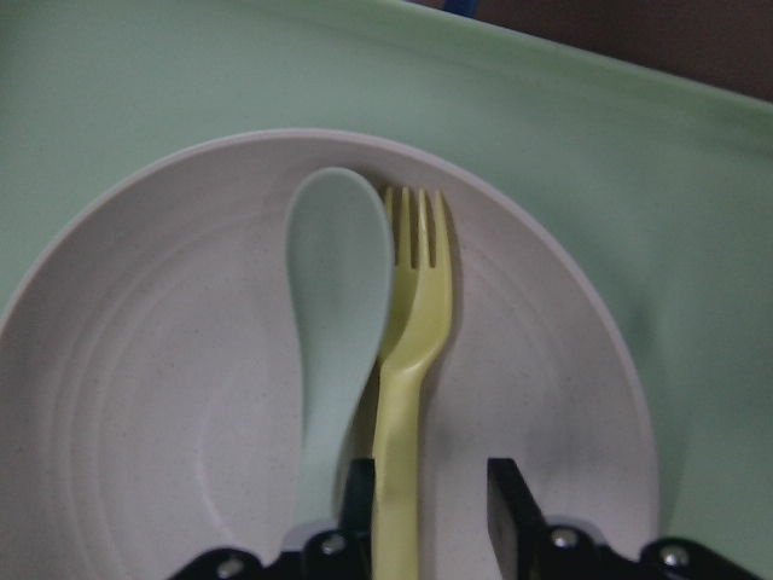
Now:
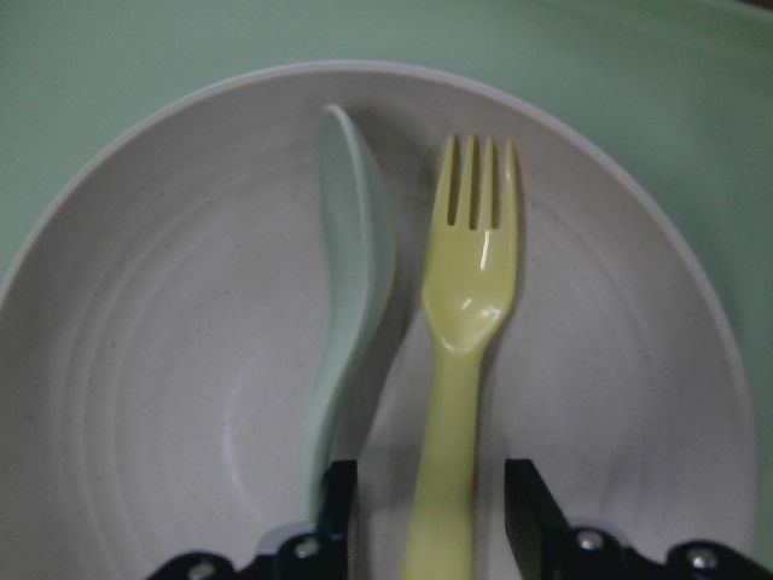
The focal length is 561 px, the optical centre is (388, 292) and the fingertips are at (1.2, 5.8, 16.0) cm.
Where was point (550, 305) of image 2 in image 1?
[483, 333]
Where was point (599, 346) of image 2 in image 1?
[526, 369]
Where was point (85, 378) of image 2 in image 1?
[70, 413]
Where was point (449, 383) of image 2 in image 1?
[395, 406]
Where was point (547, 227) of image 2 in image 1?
[478, 267]
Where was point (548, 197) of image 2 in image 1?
[477, 241]
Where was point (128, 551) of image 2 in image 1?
[112, 571]
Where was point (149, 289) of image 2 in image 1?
[127, 330]
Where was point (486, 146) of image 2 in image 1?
[419, 196]
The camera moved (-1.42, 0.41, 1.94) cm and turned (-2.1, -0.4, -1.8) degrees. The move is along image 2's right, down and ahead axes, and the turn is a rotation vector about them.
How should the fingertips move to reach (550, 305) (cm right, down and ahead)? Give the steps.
Match in image 1: (483, 333)
Lens distortion: small
Without the rotation = (483, 333) rotated by (2.1, 0.4, 1.8) degrees = (486, 315)
Disparity in x = 486 - 550 = -64 px
Pixels from centre = 486 - 388 = 98 px
Depth = (focal length * move right - pixels from centre * move ahead) / disparity = (561 * (-1.42) - 98 * 1.94) / (-64) = (-796.62 - 190.12) / (-64) = -986.74 / (-64) = 15.4 cm
Right of the camera = (x - centre x) * depth / focal length = (550 - 388) * 15.4 / 561 = 4.4 cm
Down from the camera = (y - centre y) * depth / focal length = (305 - 292) * 15.4 / 561 = 0.4 cm
From the fingertips = (right, down, depth) - fingertips = (4.4, 0.4, 15.4) - (1.2, 5.8, 16.0) = (3.2, -5.4, -0.6) cm
Between the fingers? no
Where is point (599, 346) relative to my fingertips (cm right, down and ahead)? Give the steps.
Match in image 1: (526, 369)
Lens distortion: small
Without the rotation = (526, 369) rotated by (2.1, 0.4, 1.8) degrees = (527, 353)
Disparity in x = 527 - 599 = -72 px
Pixels from centre = 527 - 388 = 139 px
Depth = (focal length * move right - pixels from centre * move ahead) / disparity = (561 * (-1.42) - 139 * 1.94) / (-72) = (-796.62 - 269.66) / (-72) = -1066.28 / (-72) = 14.8 cm
Right of the camera = (x - centre x) * depth / focal length = (599 - 388) * 14.8 / 561 = 5.6 cm
Down from the camera = (y - centre y) * depth / focal length = (346 - 292) * 14.8 / 561 = 1.4 cm
From the fingertips = (right, down, depth) - fingertips = (5.6, 1.4, 14.8) - (1.2, 5.8, 16.0) = (4.4, -4.4, -1.2) cm
Between the fingers? no
